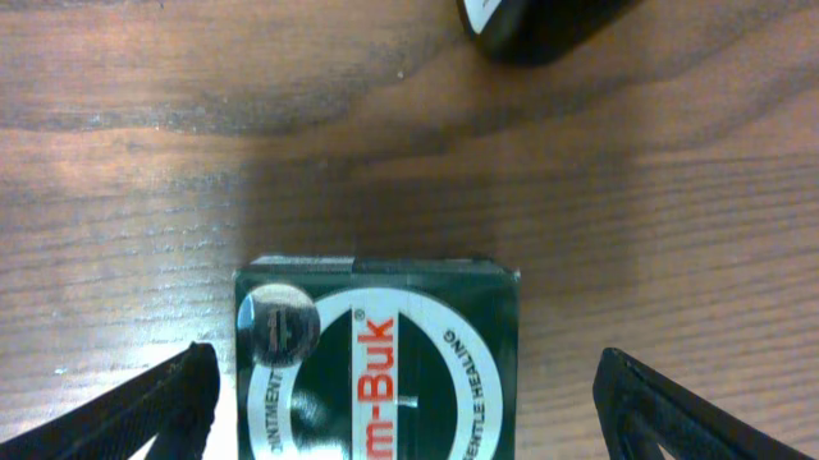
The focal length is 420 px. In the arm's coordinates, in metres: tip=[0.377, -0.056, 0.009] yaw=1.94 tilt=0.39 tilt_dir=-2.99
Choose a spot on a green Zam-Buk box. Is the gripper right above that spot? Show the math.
Green Zam-Buk box: pixel (399, 390)
Going straight down, the gripper lands at: (404, 380)
Offset right in the image ~ -0.002 m
Offset up in the image ~ 0.000 m
Image right, in the arm's axes = (cos(yaw), sin(yaw)) = (cos(1.94), sin(1.94)) = (-0.361, 0.933)
Image up, in the arm's axes = (-sin(yaw), cos(yaw)) = (-0.933, -0.361)
Move = offset right * image right + offset up * image up = -0.002 * (-0.361, 0.933) + 0.000 * (-0.933, -0.361) = (0.001, -0.002) m
New position = tip + move = (0.377, -0.056) + (0.001, -0.002) = (0.378, -0.058) m
Length of the move = sqrt(0.001**2 + (-0.002)**2) = 0.002 m
Lined up (within 0.02 m)? 0.002 < 0.02, so yes
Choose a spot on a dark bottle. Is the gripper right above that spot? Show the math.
Dark bottle: pixel (525, 32)
Going straight down, the gripper lands at: (404, 380)
Offset right in the image ~ 0.033 m
Offset up in the image ~ 0.086 m
Image right, in the arm's axes = (cos(yaw), sin(yaw)) = (cos(1.94), sin(1.94)) = (-0.361, 0.933)
Image up, in the arm's axes = (-sin(yaw), cos(yaw)) = (-0.933, -0.361)
Move = offset right * image right + offset up * image up = 0.033 * (-0.361, 0.933) + 0.086 * (-0.933, -0.361) = (-0.092, 0.000) m
New position = tip + move = (0.377, -0.056) + (-0.092, 0.000) = (0.285, -0.056) m
Length of the move = sqrt((-0.092)**2 + 0.000**2) = 0.092 m
Lined up (within 0.02 m)? 0.092 >= 0.02, so no
